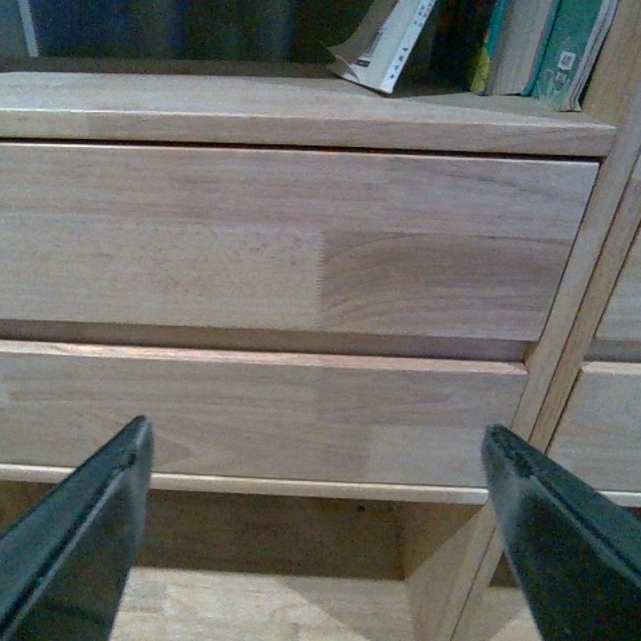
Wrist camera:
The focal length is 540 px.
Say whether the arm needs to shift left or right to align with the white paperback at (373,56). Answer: Right.
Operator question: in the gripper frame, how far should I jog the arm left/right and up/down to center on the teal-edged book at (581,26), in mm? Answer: It's 192 mm to the right and 68 mm up in the gripper's frame.
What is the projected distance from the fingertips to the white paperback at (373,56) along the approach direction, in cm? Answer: Approx. 39.1 cm.
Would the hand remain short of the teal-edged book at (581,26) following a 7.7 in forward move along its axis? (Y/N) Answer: Y.
